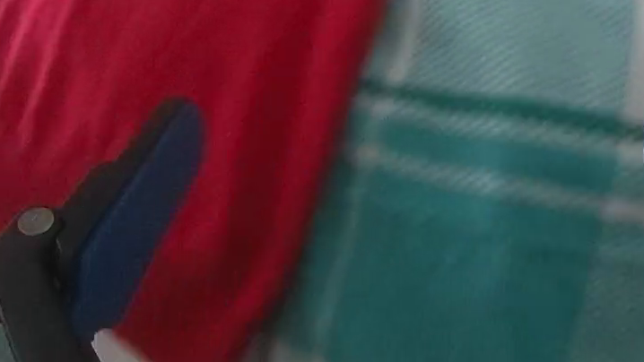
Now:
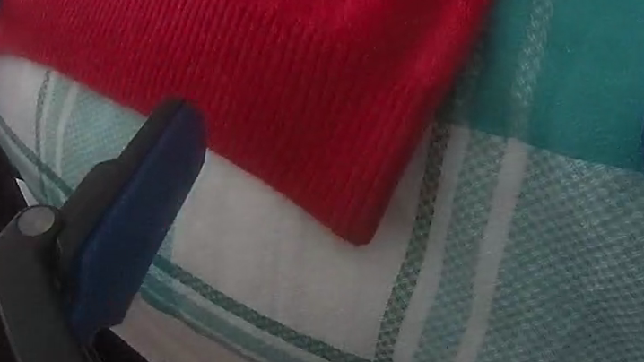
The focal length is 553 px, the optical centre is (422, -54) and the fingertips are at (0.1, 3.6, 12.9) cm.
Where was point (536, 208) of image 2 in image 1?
out of view
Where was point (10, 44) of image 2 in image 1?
out of view
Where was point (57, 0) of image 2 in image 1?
out of view
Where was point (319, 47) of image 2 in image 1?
[174, 269]
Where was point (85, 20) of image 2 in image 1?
out of view
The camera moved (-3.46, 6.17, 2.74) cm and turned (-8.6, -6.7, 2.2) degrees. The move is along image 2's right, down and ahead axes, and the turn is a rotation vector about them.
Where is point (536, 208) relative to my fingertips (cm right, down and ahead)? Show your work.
In image 1: out of view, so can't triangulate
Depth ≈ 11.4 cm
Right of the camera ≈ 2.6 cm
Down from the camera ≈ 6.0 cm
Offset = (right, down, depth) − fingertips = (2.6, 6.0, 11.4) − (0.1, 3.6, 12.9) = (2.5, 2.4, -1.5) cm
Would closing now pinch that exact spot? no
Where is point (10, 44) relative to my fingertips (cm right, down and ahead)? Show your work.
In image 1: out of view, so can't triangulate
Depth ≈ 22.7 cm
Right of the camera ≈ -21.5 cm
Down from the camera ≈ 5.1 cm
Offset = (right, down, depth) − fingertips = (-21.5, 5.1, 22.7) − (0.1, 3.6, 12.9) = (-21.6, 1.5, 9.8) cm
Would closing now pinch that exact spot? no
